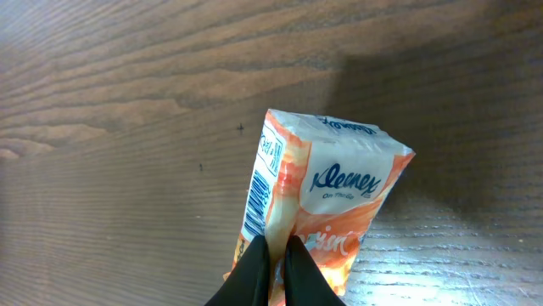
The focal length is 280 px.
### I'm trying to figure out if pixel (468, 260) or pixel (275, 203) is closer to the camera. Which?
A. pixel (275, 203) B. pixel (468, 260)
A. pixel (275, 203)

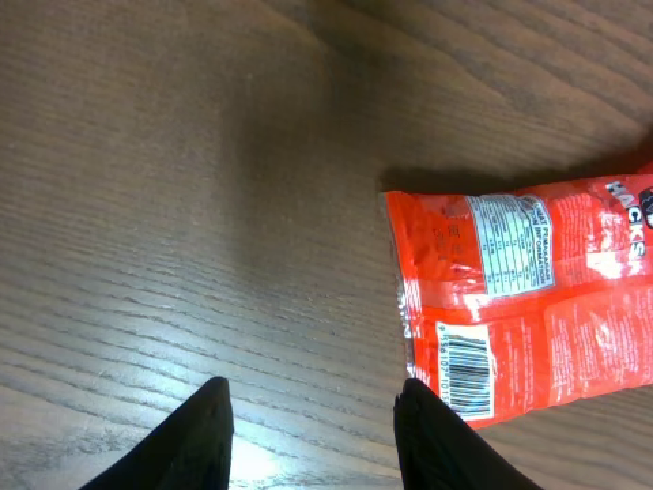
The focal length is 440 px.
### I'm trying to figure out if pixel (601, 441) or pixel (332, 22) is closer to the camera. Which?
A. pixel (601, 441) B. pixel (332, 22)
B. pixel (332, 22)

